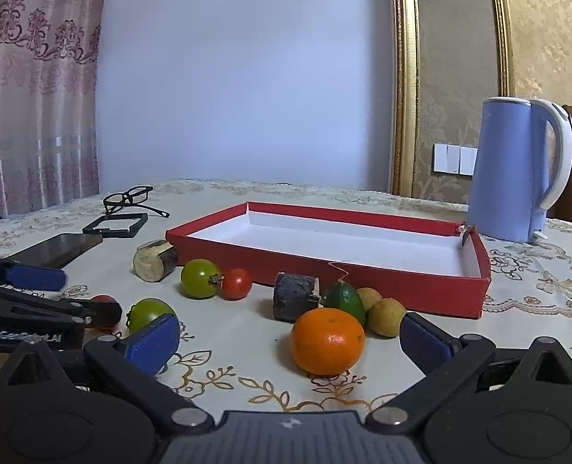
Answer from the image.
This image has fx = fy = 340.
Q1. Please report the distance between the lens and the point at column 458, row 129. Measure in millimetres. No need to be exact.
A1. 948 mm.

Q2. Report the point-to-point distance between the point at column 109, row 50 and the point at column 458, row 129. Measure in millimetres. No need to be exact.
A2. 1420 mm.

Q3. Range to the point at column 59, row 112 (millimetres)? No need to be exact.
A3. 1121 mm.

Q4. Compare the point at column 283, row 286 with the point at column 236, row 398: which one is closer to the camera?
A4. The point at column 236, row 398.

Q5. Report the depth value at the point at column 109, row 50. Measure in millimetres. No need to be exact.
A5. 1201 mm.

